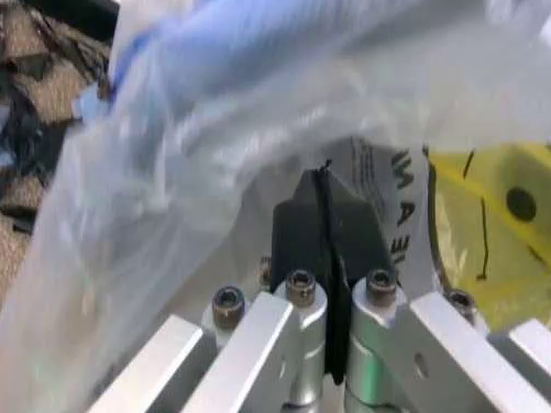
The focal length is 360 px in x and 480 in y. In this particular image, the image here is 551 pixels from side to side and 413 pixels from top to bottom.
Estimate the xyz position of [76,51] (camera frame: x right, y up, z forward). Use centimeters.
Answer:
(-21.2, 12.4, 38.2)

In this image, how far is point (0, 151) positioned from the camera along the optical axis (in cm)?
31.6

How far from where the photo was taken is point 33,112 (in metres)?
0.345

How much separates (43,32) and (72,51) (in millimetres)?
27

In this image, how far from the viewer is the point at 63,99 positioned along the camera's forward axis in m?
0.366

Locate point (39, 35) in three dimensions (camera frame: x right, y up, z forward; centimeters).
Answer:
(-23.8, 13.0, 36.2)

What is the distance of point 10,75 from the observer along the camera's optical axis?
340mm

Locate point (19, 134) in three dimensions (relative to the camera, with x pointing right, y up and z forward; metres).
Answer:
(-0.233, 0.049, 0.330)

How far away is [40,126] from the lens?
1.133 ft

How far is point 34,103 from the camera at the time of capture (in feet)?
1.143

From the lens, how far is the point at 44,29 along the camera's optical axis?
366mm

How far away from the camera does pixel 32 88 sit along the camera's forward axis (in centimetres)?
35.1

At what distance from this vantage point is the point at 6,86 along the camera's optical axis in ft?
1.092
